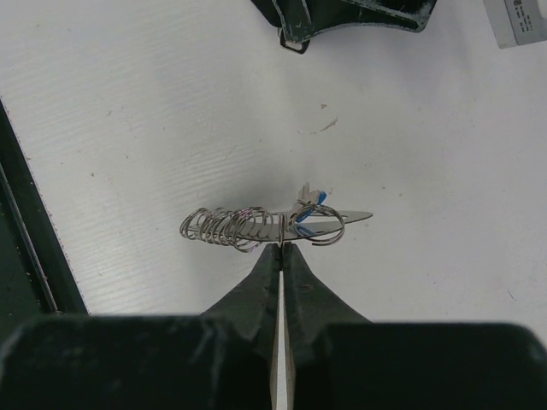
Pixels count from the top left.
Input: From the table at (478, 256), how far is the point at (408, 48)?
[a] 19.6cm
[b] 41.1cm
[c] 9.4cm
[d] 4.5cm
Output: [a] 19.6cm
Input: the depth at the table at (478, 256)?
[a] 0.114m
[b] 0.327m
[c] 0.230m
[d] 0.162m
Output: [b] 0.327m
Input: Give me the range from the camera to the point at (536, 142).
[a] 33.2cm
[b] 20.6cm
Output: [a] 33.2cm
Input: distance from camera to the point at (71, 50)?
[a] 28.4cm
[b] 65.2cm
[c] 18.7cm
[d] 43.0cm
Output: [a] 28.4cm
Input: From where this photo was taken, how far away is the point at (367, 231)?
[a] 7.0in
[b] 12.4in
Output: [b] 12.4in
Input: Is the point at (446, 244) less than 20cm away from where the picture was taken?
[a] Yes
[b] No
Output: [b] No
